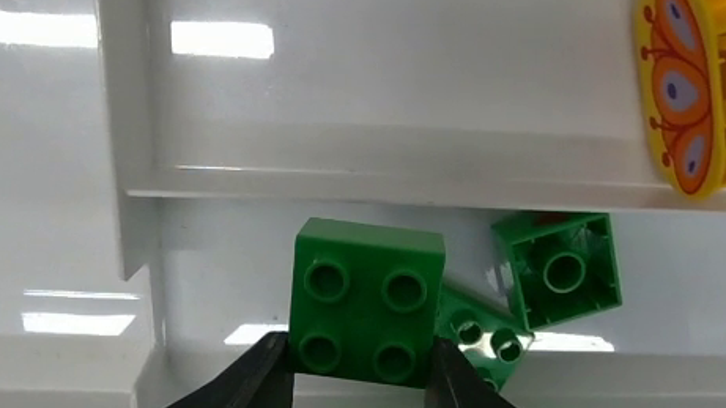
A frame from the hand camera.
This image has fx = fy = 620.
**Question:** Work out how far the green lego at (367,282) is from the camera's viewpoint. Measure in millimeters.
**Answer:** 130

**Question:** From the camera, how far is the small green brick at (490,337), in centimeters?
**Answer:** 21.1

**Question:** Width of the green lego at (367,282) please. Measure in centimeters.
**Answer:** 3.1

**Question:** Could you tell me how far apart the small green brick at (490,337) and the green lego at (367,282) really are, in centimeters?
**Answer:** 9.2

